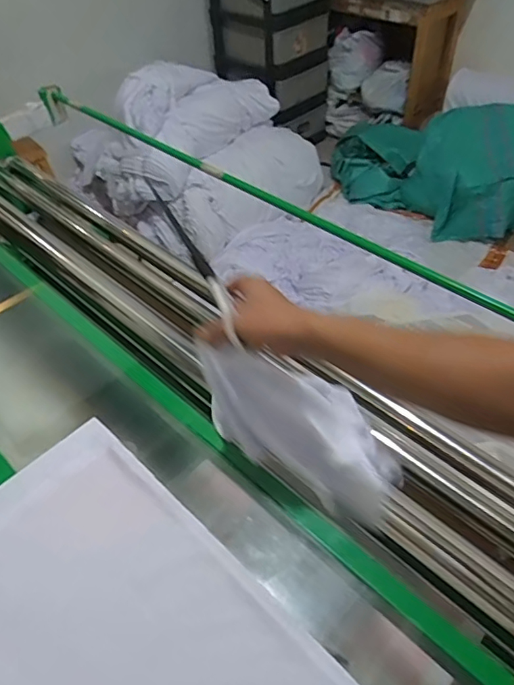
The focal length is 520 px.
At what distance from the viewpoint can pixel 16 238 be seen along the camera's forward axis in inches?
45.83

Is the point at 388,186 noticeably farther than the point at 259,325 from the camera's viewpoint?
Yes

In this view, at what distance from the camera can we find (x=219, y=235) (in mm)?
2185

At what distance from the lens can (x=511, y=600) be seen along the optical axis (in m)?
0.600

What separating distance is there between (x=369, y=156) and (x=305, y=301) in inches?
41.90

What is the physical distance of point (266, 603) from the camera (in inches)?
23.80

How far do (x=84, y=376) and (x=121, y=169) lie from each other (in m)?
1.173

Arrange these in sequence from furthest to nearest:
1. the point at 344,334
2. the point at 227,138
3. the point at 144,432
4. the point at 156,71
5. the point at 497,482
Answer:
the point at 227,138 → the point at 156,71 → the point at 144,432 → the point at 497,482 → the point at 344,334

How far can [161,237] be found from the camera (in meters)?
2.276

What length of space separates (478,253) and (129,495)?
6.477 feet

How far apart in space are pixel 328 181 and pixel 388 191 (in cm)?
32.4

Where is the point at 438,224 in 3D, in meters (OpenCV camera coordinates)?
(0.762, -0.495, 2.192)

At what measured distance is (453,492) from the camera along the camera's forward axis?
792 millimetres

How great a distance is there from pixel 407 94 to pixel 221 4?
0.989 m

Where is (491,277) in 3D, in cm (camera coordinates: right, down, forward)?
(94.0, -26.0, 209.8)

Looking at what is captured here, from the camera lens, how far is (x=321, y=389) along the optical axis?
29.04 inches

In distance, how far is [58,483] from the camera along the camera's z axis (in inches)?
27.41

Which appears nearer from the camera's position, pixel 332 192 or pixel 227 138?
pixel 227 138

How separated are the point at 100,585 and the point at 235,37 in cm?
249.7

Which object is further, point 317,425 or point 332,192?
point 332,192

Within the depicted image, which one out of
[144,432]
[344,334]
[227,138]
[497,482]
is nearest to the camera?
[344,334]

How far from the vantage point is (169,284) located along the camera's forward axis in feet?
3.827

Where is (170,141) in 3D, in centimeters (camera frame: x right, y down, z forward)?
(-34.0, -79.3, 205.9)
